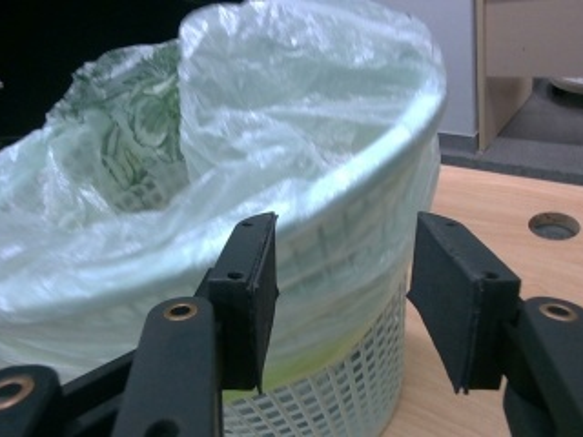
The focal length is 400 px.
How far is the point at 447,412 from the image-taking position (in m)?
0.303

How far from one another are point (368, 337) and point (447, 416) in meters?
0.151

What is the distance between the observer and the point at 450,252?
79mm

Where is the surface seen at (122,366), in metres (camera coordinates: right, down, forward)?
(-0.030, 0.026, 0.071)

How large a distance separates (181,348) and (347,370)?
170 millimetres

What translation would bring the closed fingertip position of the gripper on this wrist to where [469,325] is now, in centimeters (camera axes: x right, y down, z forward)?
(1.8, 1.3, -4.1)

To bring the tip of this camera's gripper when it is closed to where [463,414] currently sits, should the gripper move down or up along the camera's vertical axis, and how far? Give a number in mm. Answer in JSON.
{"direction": "down", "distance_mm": 145}

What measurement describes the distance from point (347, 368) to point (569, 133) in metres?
1.769

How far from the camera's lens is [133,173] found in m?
0.304

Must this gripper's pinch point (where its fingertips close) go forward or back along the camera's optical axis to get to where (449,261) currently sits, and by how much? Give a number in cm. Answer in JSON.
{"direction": "back", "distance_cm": 3.3}

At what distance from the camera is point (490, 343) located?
0.071m

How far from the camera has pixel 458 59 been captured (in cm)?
145.8

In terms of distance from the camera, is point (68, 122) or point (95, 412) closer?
point (95, 412)

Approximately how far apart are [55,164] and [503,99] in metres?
1.786

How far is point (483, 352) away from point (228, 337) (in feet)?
0.157

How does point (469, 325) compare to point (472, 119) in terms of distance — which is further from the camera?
point (472, 119)

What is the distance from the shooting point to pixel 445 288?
3.20 inches

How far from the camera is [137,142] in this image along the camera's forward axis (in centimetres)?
30.1

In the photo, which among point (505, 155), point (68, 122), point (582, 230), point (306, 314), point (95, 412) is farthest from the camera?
point (505, 155)

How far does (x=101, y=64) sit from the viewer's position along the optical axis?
283 millimetres

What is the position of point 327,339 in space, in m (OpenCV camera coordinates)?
(0.016, 0.055, 0.179)

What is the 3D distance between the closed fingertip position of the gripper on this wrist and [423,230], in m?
0.025

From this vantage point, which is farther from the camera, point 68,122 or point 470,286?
point 68,122

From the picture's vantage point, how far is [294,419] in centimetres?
22.3

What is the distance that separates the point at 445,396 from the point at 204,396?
317 millimetres

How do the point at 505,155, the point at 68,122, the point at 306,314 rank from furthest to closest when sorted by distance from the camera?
the point at 505,155 → the point at 68,122 → the point at 306,314

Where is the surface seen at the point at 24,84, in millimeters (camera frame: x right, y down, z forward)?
(-721, -363, 1105)
